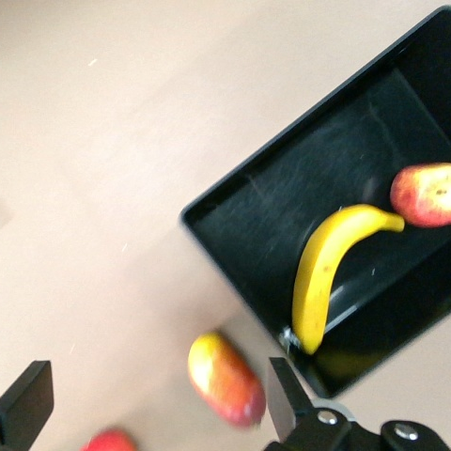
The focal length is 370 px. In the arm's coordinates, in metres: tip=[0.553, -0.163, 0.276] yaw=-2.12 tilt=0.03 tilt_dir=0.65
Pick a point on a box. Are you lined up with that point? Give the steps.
Box: pixel (257, 220)
Spot straight below the gripper: (183, 262)
Offset right in the picture ≈ 0.092 m
Offset up in the picture ≈ 0.051 m
Picture right, in the arm's axes = (cos(yaw), sin(yaw)) = (cos(-2.12), sin(-2.12)) = (-0.522, -0.853)
Picture up, in the arm's axes = (-sin(yaw), cos(yaw)) = (0.853, -0.522)
Move = offset right × picture right + offset up × picture up = 0.092 × (-0.522, -0.853) + 0.051 × (0.853, -0.522) = (-0.005, -0.105) m
New position = tip + move = (0.553, -0.163) + (-0.005, -0.105) = (0.548, -0.268) m
Length of the move = √((-0.005)² + (-0.105)²) = 0.105 m
Lined up (within 0.02 m)? 0.105 ≥ 0.02, so no
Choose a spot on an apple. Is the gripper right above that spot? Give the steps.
Apple: pixel (431, 194)
Spot straight below the gripper: (183, 262)
Offset right in the picture ≈ 0.264 m
Offset up in the picture ≈ 0.077 m
Picture right, in the arm's axes = (cos(yaw), sin(yaw)) = (cos(-2.12), sin(-2.12)) = (-0.522, -0.853)
Picture up, in the arm's axes = (-sin(yaw), cos(yaw)) = (0.853, -0.522)
Move = offset right × picture right + offset up × picture up = 0.264 × (-0.522, -0.853) + 0.077 × (0.853, -0.522) = (-0.072, -0.265) m
New position = tip + move = (0.553, -0.163) + (-0.072, -0.265) = (0.481, -0.428) m
Length of the move = √((-0.072)² + (-0.265)²) = 0.275 m
Lined up (within 0.02 m)? 0.275 ≥ 0.02, so no
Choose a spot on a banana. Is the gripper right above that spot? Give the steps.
Banana: pixel (324, 272)
Spot straight below the gripper: (183, 262)
Offset right in the picture ≈ 0.161 m
Offset up in the picture ≈ -0.008 m
Picture right, in the arm's axes = (cos(yaw), sin(yaw)) = (cos(-2.12), sin(-2.12)) = (-0.522, -0.853)
Picture up, in the arm's axes = (-sin(yaw), cos(yaw)) = (0.853, -0.522)
Move = offset right × picture right + offset up × picture up = 0.161 × (-0.522, -0.853) + (-0.008) × (0.853, -0.522) = (-0.091, -0.133) m
New position = tip + move = (0.553, -0.163) + (-0.091, -0.133) = (0.462, -0.296) m
Length of the move = √((-0.091)² + (-0.133)²) = 0.161 m
Lined up (within 0.02 m)? 0.161 ≥ 0.02, so no
